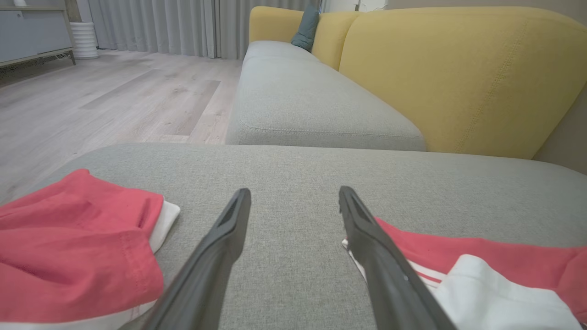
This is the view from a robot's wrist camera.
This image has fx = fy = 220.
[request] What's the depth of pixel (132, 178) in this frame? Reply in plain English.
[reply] Maybe 27.6 centimetres.
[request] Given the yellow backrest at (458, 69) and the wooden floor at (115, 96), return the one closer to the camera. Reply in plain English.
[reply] The yellow backrest is in front.
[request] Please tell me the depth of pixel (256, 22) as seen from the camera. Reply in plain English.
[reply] Its depth is about 236.7 centimetres.
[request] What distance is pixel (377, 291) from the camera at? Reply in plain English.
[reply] Estimated at 6.9 centimetres.
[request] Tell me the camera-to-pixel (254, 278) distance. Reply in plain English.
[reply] The depth is 18.0 centimetres.
